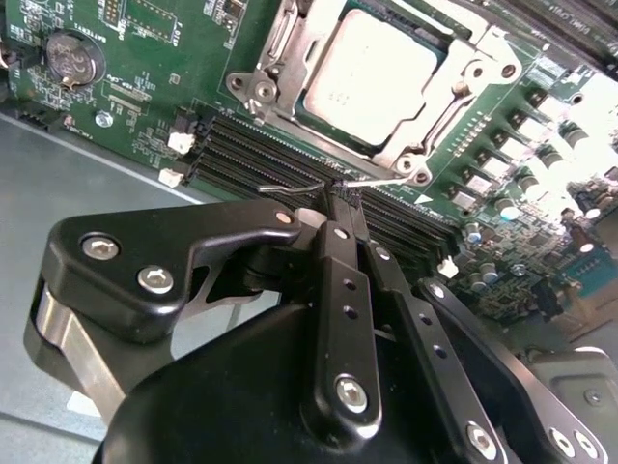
- Judging by the image, how wide do you think the coin battery is, in m? Digits only.
= 0.025
- What is the distance between the camera and the silver cpu cover, in m? Digits only.
= 0.145
